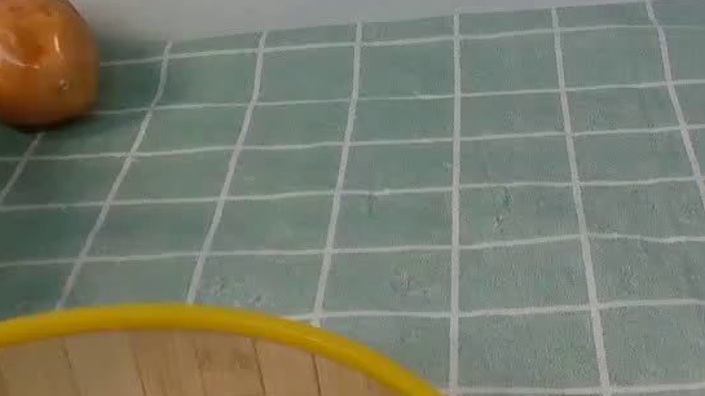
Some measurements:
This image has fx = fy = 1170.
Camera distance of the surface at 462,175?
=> Roughly 0.440 m.
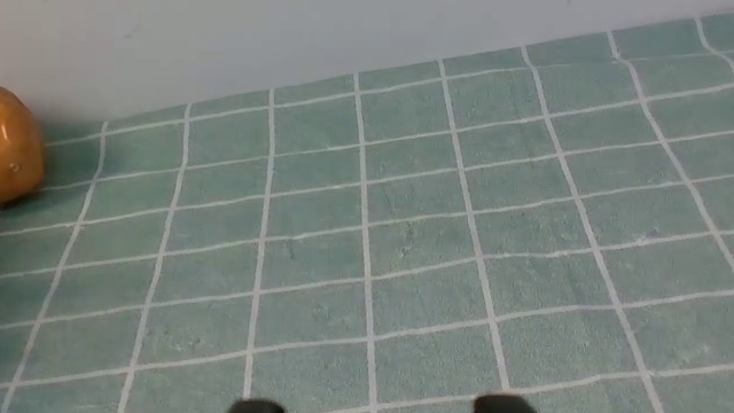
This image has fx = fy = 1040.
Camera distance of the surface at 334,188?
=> Roughly 0.466 m.
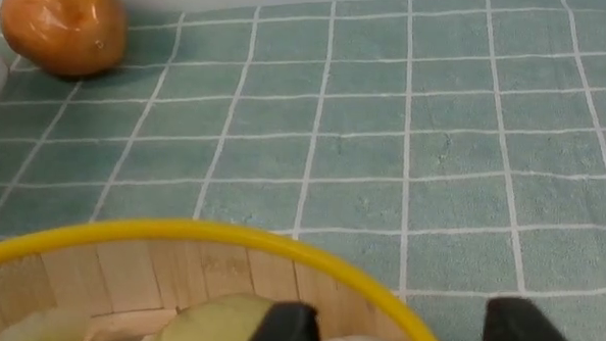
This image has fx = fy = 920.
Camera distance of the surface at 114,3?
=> Roughly 0.504 m.
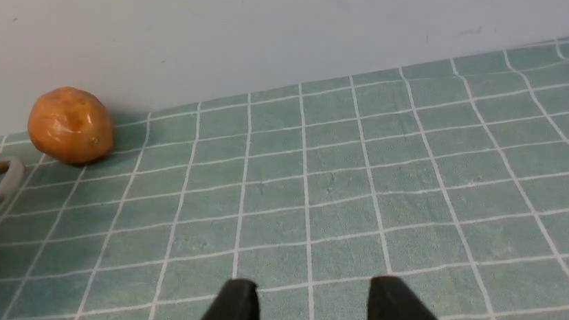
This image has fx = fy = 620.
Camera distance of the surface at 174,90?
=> Roughly 0.558 m.
